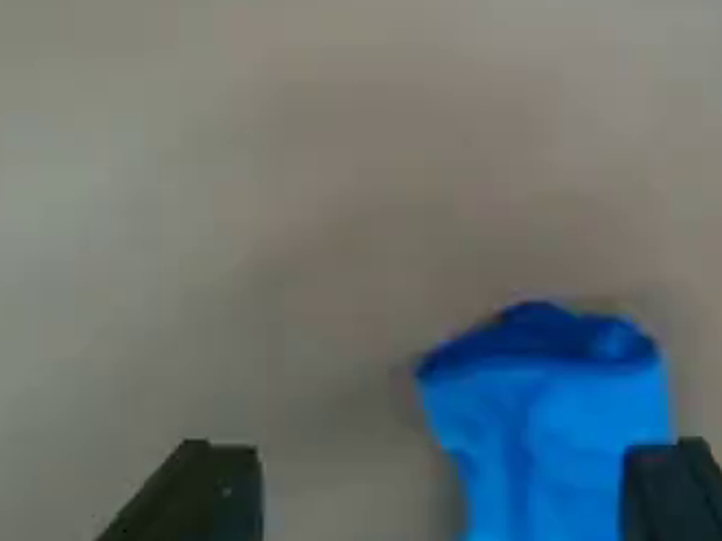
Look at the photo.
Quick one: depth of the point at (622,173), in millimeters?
Approximately 345 mm
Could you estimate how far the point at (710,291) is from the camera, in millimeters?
Approximately 355 mm
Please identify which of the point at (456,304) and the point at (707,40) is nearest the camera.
The point at (707,40)
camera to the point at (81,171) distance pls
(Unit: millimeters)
Approximately 377 mm
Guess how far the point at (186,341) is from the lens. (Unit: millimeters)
Approximately 395 mm
